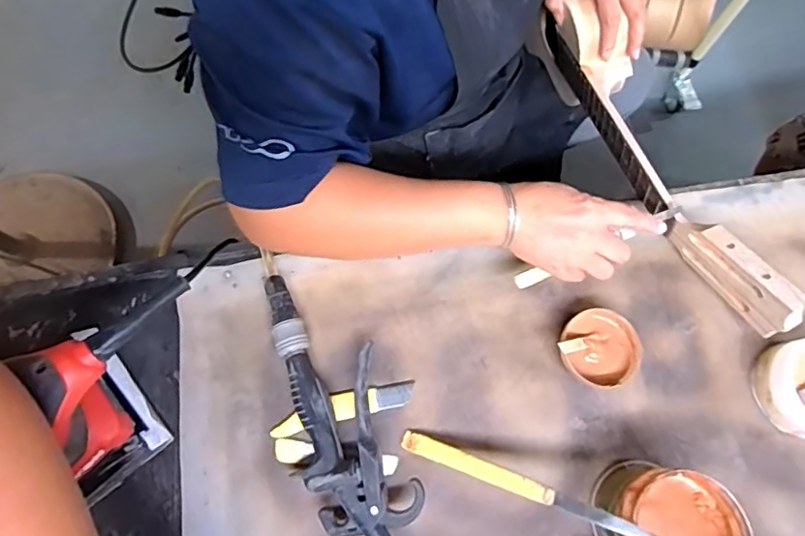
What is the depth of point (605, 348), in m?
0.511
